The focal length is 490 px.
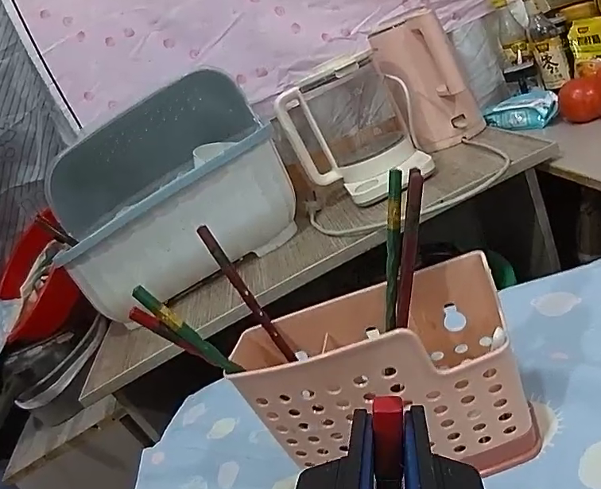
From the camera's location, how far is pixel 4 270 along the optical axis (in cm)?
99.0

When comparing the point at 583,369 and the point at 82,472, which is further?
the point at 82,472

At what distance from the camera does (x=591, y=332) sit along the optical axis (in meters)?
0.375

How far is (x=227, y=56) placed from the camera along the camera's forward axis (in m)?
0.914

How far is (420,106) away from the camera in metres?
0.806

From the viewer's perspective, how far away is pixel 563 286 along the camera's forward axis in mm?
456

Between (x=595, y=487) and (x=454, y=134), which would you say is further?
(x=454, y=134)

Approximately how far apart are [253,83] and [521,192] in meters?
0.543

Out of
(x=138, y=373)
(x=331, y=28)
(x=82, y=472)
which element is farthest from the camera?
(x=331, y=28)

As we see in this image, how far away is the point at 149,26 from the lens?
87.1cm

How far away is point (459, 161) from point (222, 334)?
1.470 feet

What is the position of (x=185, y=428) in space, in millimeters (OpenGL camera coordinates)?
(-148, -220, -569)

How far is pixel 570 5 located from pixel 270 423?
1.114m

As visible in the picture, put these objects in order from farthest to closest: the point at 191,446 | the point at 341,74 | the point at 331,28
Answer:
the point at 331,28
the point at 341,74
the point at 191,446

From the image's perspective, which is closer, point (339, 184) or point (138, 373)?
point (138, 373)

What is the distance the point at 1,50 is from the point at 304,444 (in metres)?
0.975

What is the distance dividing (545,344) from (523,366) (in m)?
0.034

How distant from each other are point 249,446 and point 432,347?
241mm

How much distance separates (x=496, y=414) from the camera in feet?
0.960

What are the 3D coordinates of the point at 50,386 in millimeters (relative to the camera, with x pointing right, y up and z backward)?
(-462, -235, -786)

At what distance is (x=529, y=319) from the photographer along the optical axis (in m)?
0.438

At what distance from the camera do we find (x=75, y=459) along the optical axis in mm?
769

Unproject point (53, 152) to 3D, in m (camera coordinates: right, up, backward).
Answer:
(-0.518, 0.201, -0.926)
